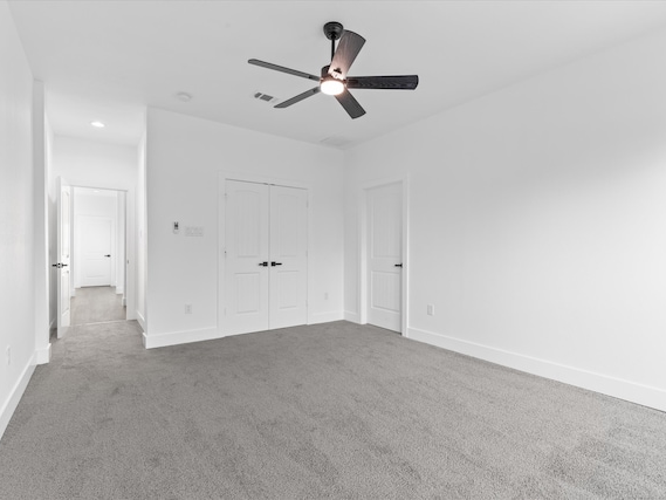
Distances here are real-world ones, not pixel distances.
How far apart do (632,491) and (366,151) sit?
15.0 feet

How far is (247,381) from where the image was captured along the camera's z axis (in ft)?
10.2

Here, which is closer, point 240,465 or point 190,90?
point 240,465

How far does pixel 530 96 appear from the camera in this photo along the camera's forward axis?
338 cm

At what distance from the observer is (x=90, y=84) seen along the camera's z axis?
358 cm

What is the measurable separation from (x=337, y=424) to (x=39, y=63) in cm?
393

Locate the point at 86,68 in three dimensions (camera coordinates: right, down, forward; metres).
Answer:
(-2.24, -1.65, 3.26)

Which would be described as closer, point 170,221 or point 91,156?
point 170,221

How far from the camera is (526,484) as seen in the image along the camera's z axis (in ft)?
5.80

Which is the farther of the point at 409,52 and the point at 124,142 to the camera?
the point at 124,142

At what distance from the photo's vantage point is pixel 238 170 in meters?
4.78

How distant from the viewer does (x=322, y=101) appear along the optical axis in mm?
3928

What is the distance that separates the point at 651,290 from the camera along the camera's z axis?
267 centimetres

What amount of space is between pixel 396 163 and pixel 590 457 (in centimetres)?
373

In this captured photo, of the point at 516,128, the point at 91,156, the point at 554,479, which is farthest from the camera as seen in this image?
the point at 91,156

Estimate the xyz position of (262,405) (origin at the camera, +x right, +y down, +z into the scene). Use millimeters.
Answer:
(-516, 1145, 2632)

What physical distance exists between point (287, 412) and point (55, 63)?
358 cm

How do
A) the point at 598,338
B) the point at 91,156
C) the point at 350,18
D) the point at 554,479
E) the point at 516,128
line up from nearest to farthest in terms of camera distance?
the point at 554,479 → the point at 350,18 → the point at 598,338 → the point at 516,128 → the point at 91,156

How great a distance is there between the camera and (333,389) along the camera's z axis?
2937mm

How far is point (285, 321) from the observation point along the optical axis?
520 centimetres

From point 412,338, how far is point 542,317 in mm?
1628

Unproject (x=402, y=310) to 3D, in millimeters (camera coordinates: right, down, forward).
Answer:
(915, 805, 4729)

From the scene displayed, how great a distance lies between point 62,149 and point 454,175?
18.1ft
